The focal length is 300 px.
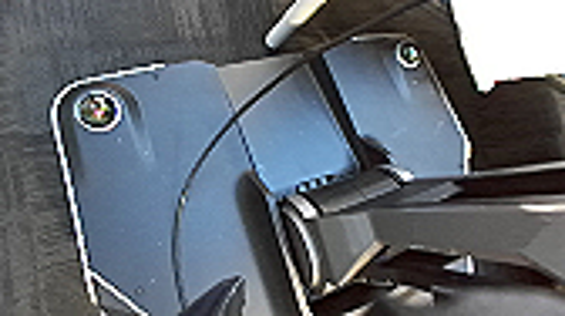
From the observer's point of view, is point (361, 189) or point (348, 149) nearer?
point (361, 189)

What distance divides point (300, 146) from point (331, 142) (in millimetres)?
58

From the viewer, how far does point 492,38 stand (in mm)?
518

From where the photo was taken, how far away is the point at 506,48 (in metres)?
0.520

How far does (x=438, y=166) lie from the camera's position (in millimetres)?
552

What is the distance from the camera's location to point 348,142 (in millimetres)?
534

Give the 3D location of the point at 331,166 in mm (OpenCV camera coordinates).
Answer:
(90, 0, 514)

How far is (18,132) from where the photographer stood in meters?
0.572

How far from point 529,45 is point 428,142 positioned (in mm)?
218

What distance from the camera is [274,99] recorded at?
1.681 feet

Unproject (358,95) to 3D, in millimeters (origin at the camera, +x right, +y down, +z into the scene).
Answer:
(141, -125, 533)

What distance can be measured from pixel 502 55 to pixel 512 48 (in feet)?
0.059

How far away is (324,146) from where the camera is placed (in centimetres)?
52.0

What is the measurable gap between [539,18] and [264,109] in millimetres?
450

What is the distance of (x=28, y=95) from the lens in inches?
23.13

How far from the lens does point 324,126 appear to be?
1.739 ft

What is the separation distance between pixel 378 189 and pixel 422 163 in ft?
0.702

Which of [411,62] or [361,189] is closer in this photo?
[361,189]

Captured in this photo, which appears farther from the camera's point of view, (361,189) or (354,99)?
(354,99)

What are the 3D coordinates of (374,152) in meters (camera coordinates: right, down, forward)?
(0.166, -0.023, 0.518)

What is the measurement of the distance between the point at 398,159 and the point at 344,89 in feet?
0.509
